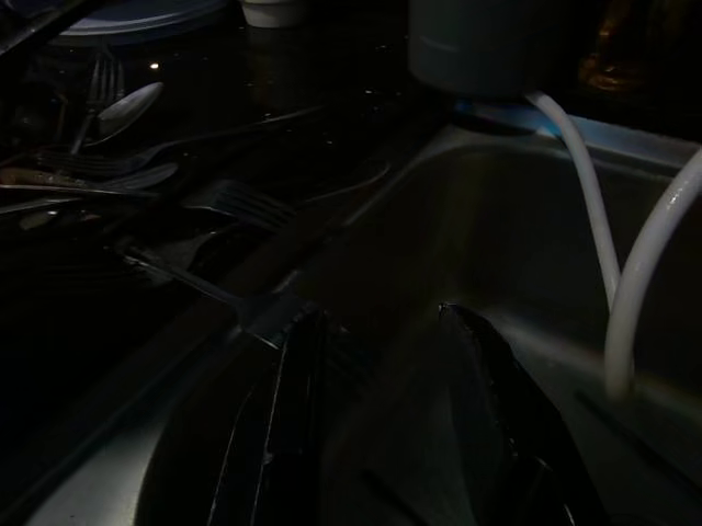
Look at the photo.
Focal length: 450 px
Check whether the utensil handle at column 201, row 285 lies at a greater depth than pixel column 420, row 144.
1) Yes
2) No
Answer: 2) No
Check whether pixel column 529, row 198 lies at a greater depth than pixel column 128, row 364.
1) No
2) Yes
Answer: 2) Yes
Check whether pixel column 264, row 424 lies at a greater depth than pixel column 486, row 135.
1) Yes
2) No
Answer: 2) No
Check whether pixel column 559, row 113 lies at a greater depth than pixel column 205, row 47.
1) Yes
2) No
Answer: 2) No
